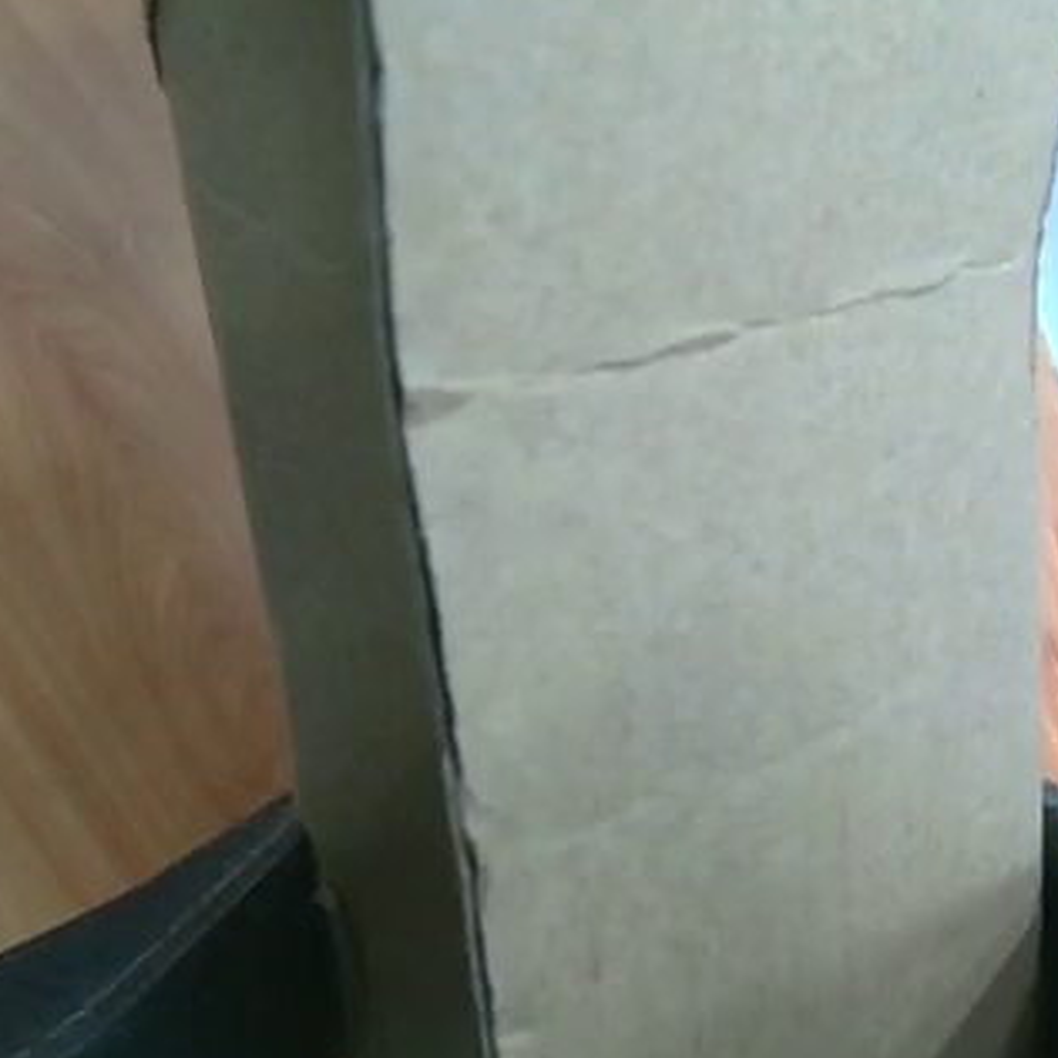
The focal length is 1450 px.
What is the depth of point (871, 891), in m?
0.11
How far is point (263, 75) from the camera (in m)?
0.09
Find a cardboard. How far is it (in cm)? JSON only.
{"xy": [616, 122], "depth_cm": 8.5}
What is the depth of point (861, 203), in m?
0.10
